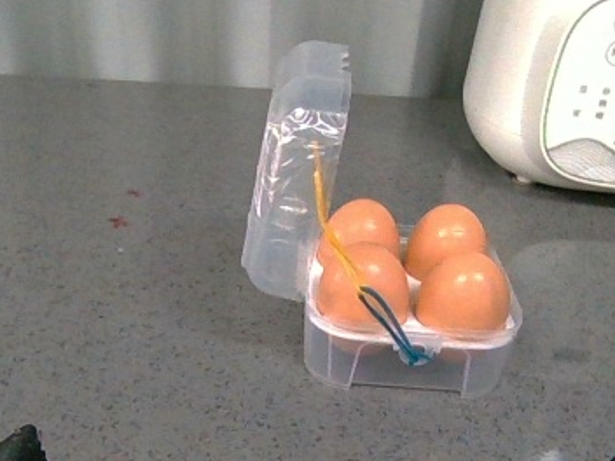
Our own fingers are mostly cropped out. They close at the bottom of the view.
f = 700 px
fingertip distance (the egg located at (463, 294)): 22.3 centimeters.
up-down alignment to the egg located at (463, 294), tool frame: Down 8.0 centimeters.
